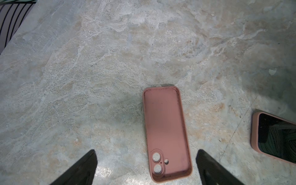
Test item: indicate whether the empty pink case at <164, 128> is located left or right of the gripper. right
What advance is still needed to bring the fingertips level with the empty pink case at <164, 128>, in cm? 8.6
